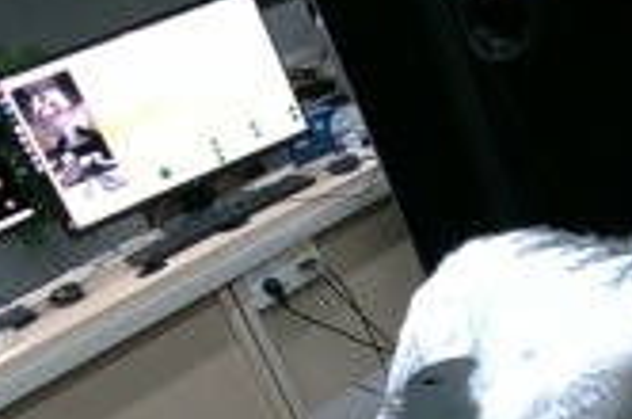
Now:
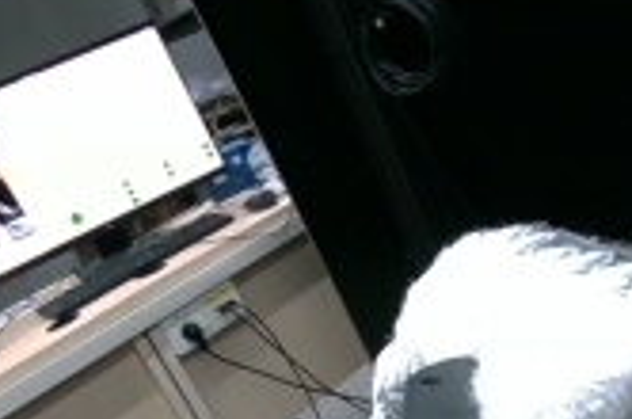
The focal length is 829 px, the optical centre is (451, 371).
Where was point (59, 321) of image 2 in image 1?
[147, 269]
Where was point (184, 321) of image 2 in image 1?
[266, 276]
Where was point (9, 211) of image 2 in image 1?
[104, 161]
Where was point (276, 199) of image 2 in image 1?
[359, 163]
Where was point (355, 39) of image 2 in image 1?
[453, 3]
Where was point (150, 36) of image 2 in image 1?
out of view
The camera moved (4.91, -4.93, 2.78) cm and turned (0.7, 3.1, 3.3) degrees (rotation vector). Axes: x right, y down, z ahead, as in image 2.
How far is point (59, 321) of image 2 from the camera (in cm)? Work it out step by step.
In image 1: (147, 269)
Lens distortion: small
With the camera's turn undone = (147, 269) rotated by (-0.7, -3.1, -3.3) degrees = (90, 296)
Shift in x = 90 − 59 = 31 px
Pixels from centre = 90 − 451 = -361 px
Depth = (focal length × move right − pixels from centre × move ahead) / shift = (829 × 4.91 − (-361) × 2.78) / 31 = (4070.39 − (-1003.58)) / 31 = 5073.97 / 31 = 163.7 cm
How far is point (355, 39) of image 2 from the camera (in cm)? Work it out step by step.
In image 1: (453, 3)
Lens distortion: small
With the camera's turn undone = (453, 3) rotated by (-0.7, -3.1, -3.3) degrees = (387, 16)
Shift in x = 387 − 355 = 32 px
Pixels from centre = 387 − 451 = -64 px
Depth = (focal length × move right − pixels from centre × move ahead) / shift = (829 × 4.91 − (-64) × 2.78) / 32 = (4070.39 − (-177.92)) / 32 = 4248.31 / 32 = 132.8 cm
